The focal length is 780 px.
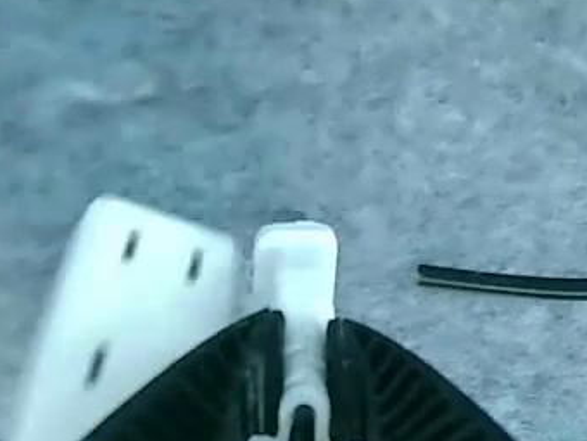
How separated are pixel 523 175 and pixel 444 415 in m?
0.067

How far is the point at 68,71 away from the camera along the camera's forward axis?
0.138m

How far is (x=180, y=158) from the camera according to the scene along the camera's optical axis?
0.489ft

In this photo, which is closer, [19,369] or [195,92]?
[195,92]

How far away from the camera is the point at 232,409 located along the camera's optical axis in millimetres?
109

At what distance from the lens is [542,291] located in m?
0.172

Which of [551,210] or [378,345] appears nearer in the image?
[378,345]

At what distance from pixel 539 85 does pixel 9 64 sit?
9.4 centimetres

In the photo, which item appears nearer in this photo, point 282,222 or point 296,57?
point 296,57

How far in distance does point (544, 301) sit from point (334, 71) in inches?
3.05

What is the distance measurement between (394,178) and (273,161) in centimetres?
2.4

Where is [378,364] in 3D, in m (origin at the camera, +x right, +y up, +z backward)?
(0.013, -0.022, -0.118)

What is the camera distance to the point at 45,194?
15.3cm

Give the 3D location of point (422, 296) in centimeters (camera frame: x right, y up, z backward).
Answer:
(2.9, -1.7, -17.4)

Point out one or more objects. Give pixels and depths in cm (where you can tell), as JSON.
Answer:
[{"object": "slotted socket", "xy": [126, 303]}, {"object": "gripped plug", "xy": [296, 263], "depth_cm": 14.5}]

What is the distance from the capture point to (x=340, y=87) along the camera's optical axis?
14.1 cm

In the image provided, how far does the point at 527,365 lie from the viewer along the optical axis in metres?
0.190

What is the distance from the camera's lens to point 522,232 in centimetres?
16.4
